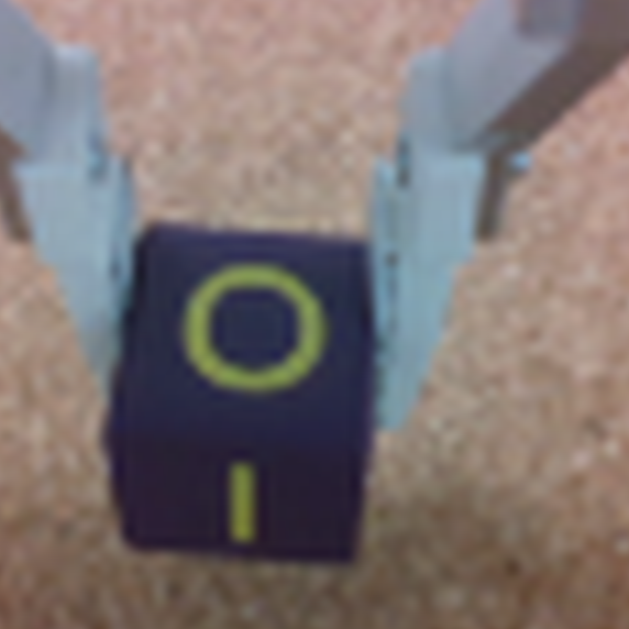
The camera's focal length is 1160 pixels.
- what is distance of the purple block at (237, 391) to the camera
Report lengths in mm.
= 167
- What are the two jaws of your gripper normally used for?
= They are used for grasping and holding objects.
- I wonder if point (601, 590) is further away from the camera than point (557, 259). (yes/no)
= No
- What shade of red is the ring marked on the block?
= It's yellow-green, not red.
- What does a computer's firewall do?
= It monitors network traffic and blocks connections that its rules don't allow.
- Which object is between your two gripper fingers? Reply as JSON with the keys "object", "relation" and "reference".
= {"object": "dark block", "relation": "between", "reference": "gripper fingers"}
